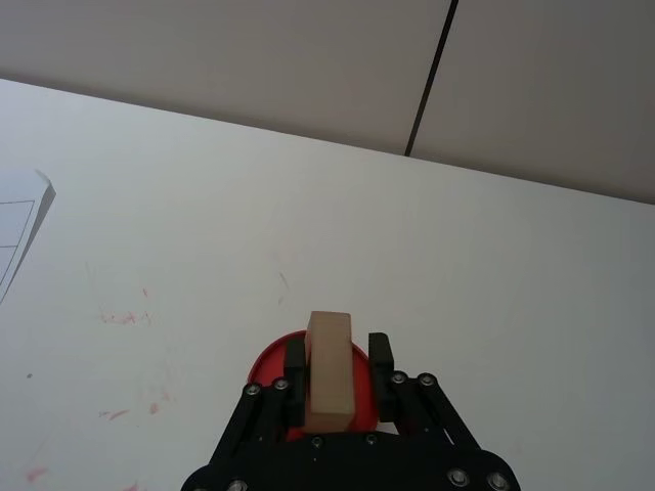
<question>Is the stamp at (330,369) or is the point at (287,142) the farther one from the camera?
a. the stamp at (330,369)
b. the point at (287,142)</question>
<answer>b. the point at (287,142)</answer>
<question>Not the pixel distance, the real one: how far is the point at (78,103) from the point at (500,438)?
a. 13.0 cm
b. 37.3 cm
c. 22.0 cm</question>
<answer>b. 37.3 cm</answer>
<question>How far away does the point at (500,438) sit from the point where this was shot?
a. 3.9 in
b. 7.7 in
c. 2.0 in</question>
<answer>b. 7.7 in</answer>
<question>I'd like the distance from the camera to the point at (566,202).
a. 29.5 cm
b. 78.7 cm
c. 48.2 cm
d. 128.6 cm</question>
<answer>a. 29.5 cm</answer>
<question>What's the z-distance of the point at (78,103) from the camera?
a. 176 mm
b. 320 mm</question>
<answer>b. 320 mm</answer>
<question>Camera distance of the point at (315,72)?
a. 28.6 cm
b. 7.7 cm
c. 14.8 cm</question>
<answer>a. 28.6 cm</answer>
